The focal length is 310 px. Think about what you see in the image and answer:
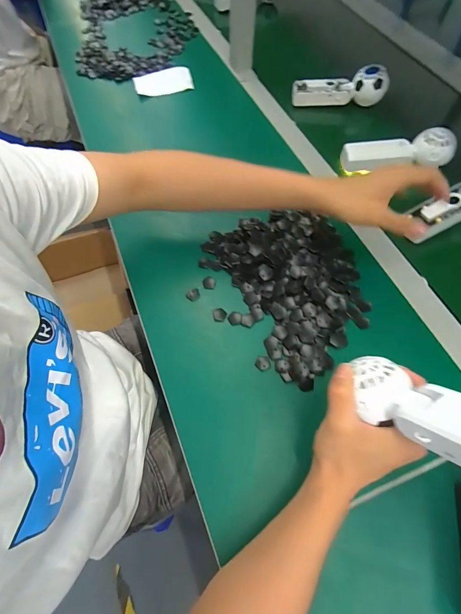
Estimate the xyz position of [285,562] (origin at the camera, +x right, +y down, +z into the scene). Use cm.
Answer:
(4.8, 22.2, 26.1)

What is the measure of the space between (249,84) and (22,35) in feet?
3.143

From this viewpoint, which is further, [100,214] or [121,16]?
[121,16]

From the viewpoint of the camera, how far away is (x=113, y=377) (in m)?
0.447

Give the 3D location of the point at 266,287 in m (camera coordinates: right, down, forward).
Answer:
(0.050, -0.027, 0.432)

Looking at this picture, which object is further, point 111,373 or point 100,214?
point 111,373

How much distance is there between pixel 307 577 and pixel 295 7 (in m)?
1.174

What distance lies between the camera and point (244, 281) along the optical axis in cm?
44.1

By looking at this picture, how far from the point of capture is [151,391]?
1.669 ft

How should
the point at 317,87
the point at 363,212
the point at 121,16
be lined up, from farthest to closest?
the point at 121,16 > the point at 317,87 > the point at 363,212

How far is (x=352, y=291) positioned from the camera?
0.435m

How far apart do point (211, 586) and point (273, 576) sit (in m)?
0.064

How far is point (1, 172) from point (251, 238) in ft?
1.018

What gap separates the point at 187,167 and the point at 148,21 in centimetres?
72.5

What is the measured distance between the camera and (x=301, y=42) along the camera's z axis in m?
0.886

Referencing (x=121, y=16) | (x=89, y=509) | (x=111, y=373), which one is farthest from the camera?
(x=121, y=16)

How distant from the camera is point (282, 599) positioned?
0.250 m

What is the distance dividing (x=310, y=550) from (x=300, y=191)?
1.209 ft

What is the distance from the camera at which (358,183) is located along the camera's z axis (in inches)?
14.39

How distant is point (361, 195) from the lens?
0.365 metres

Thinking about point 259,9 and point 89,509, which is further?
point 259,9

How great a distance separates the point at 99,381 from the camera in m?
0.436

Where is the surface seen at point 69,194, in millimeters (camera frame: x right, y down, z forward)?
(-162, -113, 306)
